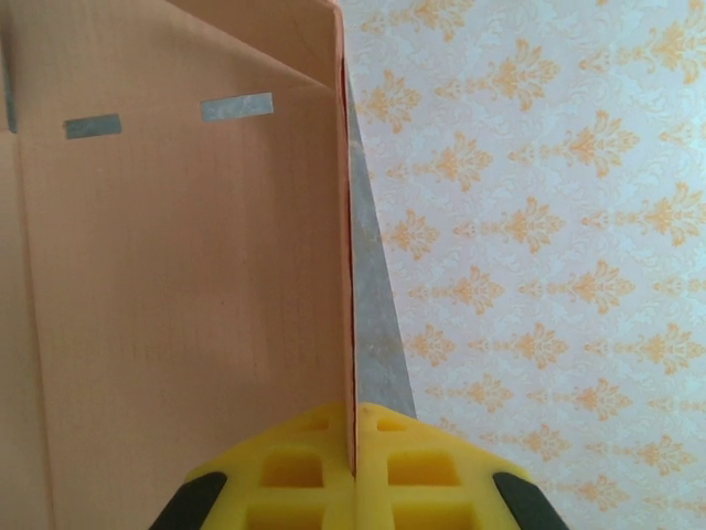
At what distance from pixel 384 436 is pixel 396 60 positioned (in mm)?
407

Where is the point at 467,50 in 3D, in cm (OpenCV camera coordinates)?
(10.0, -19.2, 39.1)

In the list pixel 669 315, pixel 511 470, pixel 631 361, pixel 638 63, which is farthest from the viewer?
pixel 631 361

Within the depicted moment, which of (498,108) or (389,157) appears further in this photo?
(389,157)

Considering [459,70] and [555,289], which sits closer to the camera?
[459,70]

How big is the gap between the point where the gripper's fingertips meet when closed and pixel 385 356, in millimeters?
394

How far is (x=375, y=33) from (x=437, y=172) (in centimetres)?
14.6

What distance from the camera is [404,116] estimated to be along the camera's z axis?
43.2cm

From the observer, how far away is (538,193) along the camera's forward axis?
0.420 m

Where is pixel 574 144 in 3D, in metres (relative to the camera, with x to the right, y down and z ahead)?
(0.198, -0.107, 0.392)

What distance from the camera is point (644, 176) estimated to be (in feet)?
1.254

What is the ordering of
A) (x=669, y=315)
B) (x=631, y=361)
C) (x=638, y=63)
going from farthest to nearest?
(x=631, y=361) → (x=669, y=315) → (x=638, y=63)

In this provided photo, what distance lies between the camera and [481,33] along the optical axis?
15.01 inches

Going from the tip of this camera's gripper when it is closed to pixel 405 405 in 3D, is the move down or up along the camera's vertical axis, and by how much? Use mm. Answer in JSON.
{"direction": "down", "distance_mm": 146}

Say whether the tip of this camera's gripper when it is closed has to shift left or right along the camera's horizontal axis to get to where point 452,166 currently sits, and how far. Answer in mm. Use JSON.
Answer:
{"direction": "right", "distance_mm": 96}

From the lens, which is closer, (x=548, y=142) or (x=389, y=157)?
(x=548, y=142)

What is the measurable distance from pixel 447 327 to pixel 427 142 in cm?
21.6

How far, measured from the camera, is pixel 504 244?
451 mm

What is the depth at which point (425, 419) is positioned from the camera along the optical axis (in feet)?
1.905

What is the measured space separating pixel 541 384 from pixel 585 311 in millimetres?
108

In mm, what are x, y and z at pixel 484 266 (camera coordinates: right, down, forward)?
(138, 6, 469)

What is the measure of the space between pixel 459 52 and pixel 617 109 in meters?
0.146

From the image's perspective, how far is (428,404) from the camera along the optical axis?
56.9 centimetres

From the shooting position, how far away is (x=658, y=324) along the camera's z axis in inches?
16.87

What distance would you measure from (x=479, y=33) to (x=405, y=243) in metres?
0.218

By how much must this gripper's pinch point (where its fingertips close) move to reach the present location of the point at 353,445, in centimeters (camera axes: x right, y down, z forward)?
(-0.1, -0.5, -2.2)

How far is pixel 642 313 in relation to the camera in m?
0.429
